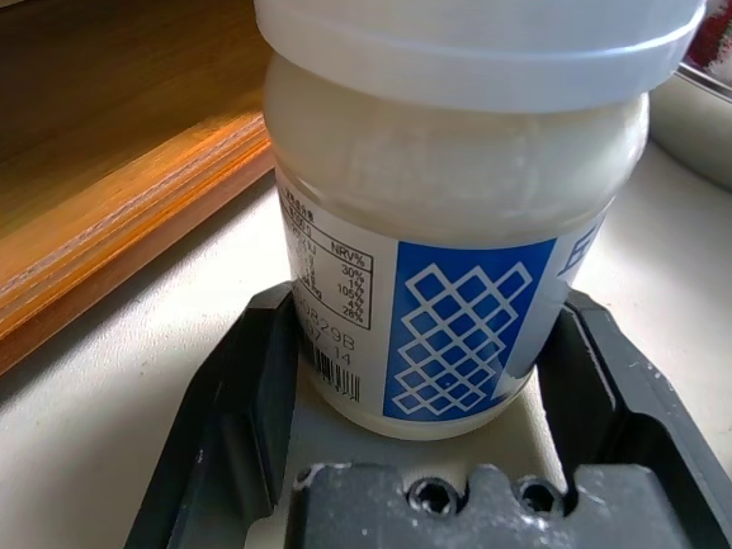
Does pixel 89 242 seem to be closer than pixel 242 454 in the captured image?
No

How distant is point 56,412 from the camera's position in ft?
0.352

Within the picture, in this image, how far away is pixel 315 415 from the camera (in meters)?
0.109

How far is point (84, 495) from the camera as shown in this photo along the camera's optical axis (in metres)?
0.097

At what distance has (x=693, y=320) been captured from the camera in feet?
0.425

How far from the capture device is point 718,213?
0.160m

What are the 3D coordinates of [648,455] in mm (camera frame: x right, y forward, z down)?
(39, 67, 25)

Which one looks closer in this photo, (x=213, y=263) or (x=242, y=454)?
(x=242, y=454)

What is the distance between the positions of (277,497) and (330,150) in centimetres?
5.6

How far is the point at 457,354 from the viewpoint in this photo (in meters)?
0.079

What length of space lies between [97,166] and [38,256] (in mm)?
33

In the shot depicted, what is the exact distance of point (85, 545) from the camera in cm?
9.2

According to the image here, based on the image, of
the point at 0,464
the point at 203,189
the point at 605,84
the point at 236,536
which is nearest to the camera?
the point at 605,84

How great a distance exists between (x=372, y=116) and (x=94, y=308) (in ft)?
0.323

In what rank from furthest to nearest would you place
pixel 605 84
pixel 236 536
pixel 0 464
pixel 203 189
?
pixel 203 189, pixel 0 464, pixel 236 536, pixel 605 84

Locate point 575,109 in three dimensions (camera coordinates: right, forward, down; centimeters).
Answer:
(2.3, 5.3, -1.8)

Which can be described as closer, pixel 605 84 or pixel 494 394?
pixel 605 84

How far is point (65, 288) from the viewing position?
10.7cm

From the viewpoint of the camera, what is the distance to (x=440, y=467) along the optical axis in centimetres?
10.2

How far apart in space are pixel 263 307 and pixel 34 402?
0.058 metres

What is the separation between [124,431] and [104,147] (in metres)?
0.078

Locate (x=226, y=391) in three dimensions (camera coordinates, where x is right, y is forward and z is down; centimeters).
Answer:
(-2.0, 7.3, 1.7)

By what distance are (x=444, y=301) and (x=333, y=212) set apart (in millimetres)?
20
